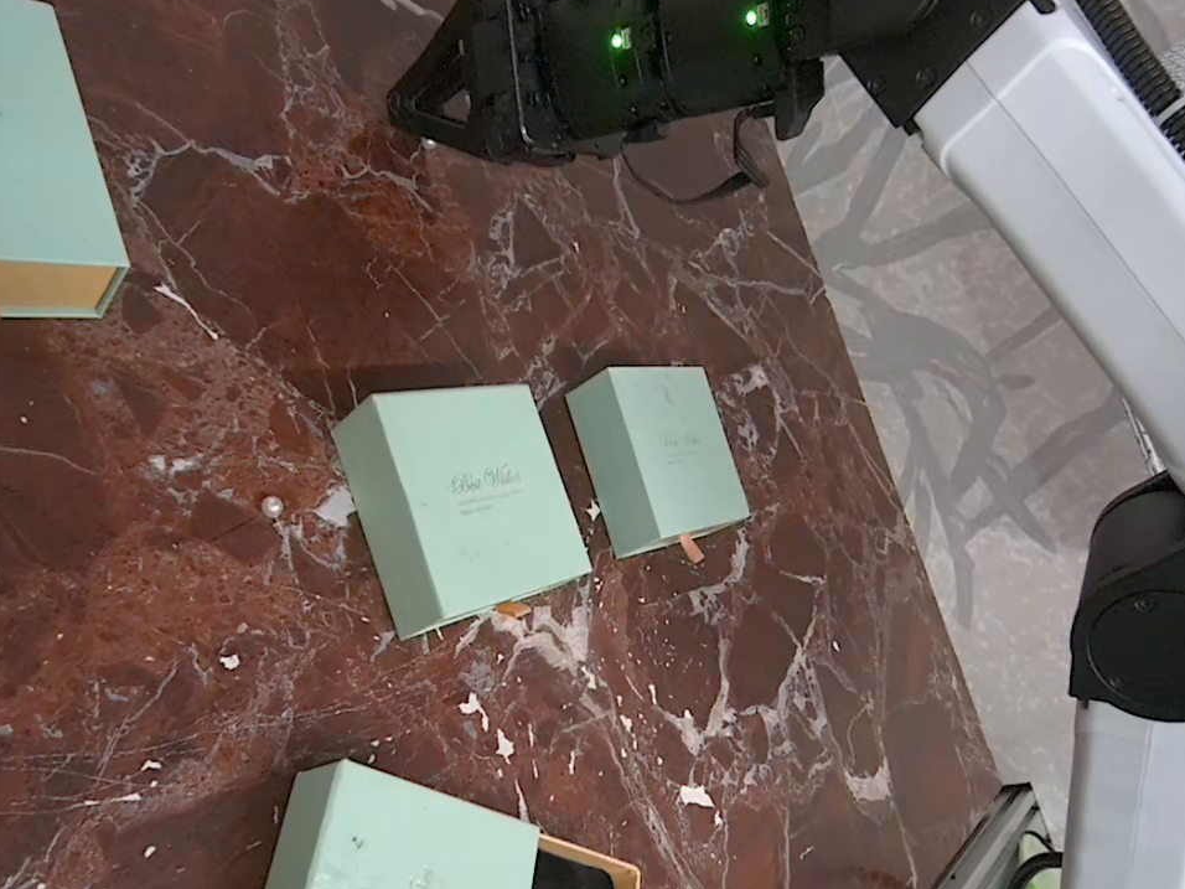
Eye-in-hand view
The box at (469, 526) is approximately 9.4 cm in width.
